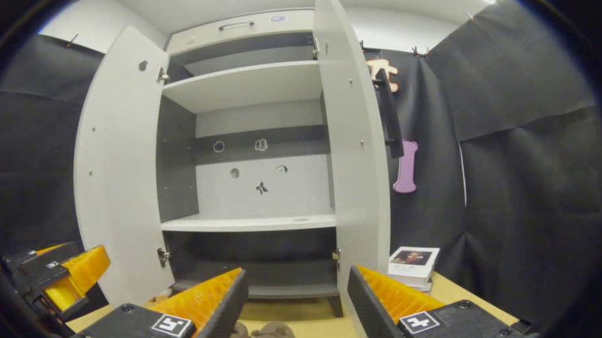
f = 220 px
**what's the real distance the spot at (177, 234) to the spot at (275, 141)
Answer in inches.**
20

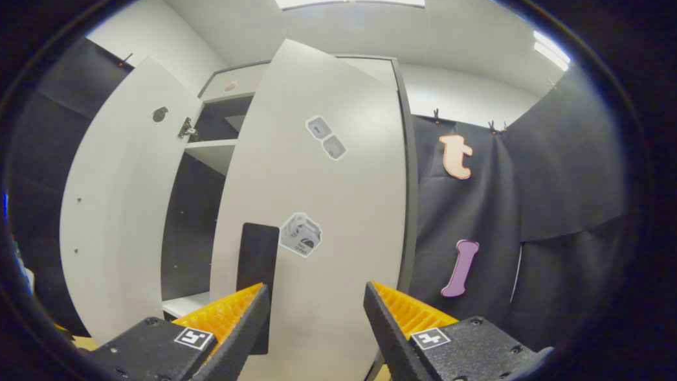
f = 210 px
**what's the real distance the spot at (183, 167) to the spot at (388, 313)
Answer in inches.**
21

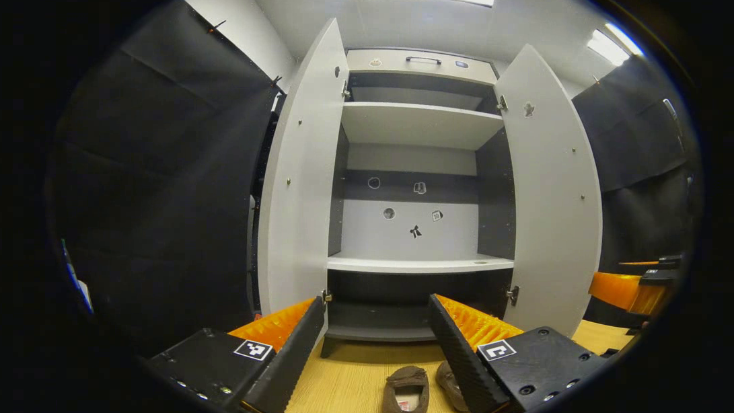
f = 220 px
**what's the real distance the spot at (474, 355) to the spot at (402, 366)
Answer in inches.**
19

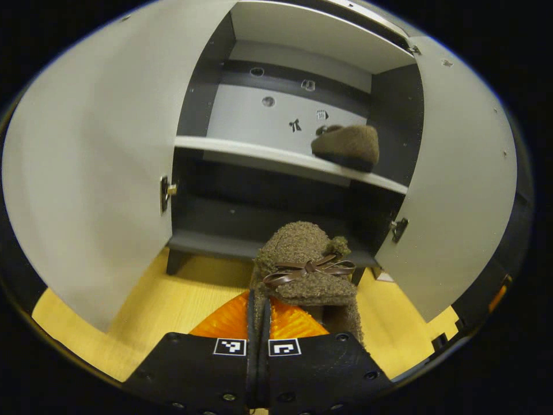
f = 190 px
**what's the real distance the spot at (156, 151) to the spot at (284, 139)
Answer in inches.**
17

